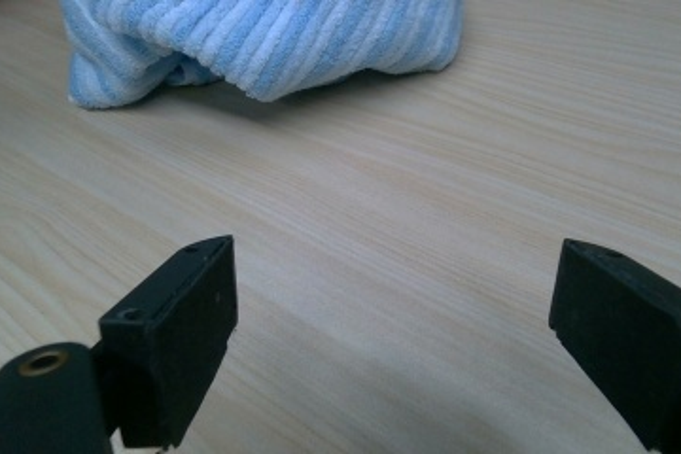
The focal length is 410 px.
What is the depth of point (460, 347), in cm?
13.5
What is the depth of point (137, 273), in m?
0.157
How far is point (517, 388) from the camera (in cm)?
12.6
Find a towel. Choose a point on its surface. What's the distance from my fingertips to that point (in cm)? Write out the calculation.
Where the fingertips would meet: at (385, 250), depth ≈ 11.2 cm
Towel: at (282, 46), depth ≈ 18.0 cm
Forward = object depth − fingertip depth = 18.0 − 11.2 = 6.8 cm
Right of the fingertips ≈ -4.0 cm
Down from the fingertips ≈ -8.6 cm
Straight-line distance = √(forward² + right² + down²) = √(6.8² + (-4.0)² + (-8.6)²) = 11.7 cm
